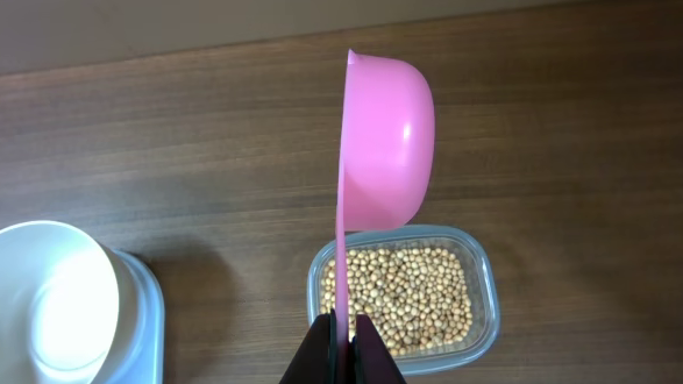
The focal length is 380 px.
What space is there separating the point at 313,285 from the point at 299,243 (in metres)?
0.092

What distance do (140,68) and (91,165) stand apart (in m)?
0.144

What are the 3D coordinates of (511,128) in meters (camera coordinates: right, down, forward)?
(0.200, -0.074, 0.442)

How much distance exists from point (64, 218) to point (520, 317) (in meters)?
0.519

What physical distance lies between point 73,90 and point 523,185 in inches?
22.71

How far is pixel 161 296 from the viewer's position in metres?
0.393

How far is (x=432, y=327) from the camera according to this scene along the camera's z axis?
34.3cm

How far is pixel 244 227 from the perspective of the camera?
0.423 meters

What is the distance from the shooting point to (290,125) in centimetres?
46.1

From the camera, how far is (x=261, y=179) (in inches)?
17.33

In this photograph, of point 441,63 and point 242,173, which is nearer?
point 242,173

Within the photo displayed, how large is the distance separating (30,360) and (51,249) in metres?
0.106

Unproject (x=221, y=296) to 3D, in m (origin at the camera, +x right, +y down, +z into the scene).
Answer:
(-0.127, 0.111, 0.401)

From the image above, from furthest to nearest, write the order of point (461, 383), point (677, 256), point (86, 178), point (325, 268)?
point (86, 178)
point (677, 256)
point (461, 383)
point (325, 268)

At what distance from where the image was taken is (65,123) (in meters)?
0.482

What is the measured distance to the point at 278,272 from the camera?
1.331ft

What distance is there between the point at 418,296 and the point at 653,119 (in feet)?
1.164

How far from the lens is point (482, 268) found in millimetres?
324

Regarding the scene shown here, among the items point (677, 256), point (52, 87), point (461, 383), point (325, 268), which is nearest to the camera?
point (325, 268)

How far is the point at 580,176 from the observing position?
41.8cm

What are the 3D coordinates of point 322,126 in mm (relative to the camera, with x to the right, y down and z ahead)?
(-22, -79, 457)

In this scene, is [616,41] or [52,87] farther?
[52,87]

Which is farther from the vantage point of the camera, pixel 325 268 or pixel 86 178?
pixel 86 178
